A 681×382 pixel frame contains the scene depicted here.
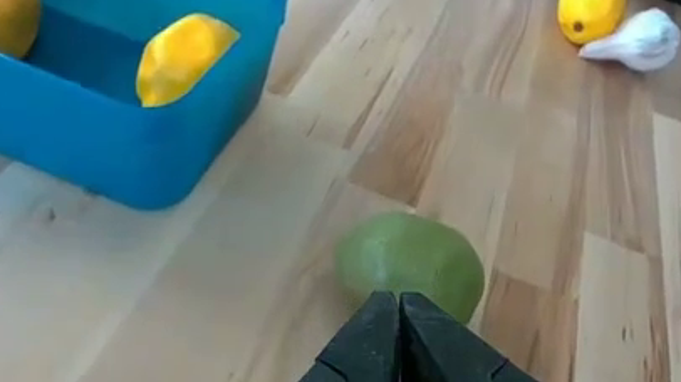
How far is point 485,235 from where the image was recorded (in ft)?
0.89

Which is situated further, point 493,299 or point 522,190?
point 522,190

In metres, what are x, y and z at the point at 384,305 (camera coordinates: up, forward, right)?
(-0.021, 0.096, 0.008)

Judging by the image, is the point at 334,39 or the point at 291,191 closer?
the point at 291,191

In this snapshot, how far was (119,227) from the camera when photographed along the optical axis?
23.6 centimetres

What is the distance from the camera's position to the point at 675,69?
1.386 ft

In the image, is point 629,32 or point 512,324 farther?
point 629,32

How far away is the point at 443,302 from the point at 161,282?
0.11 metres

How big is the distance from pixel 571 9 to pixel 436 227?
27.8 centimetres

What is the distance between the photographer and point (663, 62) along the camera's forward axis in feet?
1.28

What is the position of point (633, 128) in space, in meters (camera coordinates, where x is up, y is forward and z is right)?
(0.042, 0.359, 0.195)

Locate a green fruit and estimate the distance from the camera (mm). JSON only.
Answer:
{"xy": [410, 262], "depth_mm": 201}

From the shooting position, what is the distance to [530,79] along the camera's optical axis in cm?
37.6

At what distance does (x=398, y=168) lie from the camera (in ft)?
0.96

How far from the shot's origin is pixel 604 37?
40.2cm

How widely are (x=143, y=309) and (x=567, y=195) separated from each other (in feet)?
0.75

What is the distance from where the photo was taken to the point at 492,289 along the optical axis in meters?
0.25

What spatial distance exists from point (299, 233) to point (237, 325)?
0.178 ft
